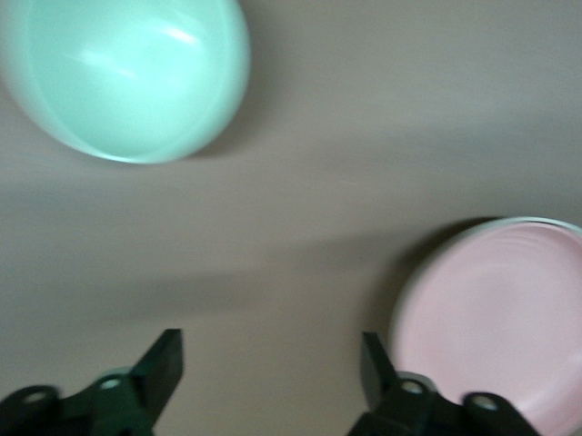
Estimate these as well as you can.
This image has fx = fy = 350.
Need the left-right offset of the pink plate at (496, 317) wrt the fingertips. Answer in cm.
right 17.8
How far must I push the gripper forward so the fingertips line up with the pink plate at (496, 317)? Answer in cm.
12.3
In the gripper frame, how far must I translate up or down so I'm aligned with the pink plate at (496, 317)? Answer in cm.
down 2.8
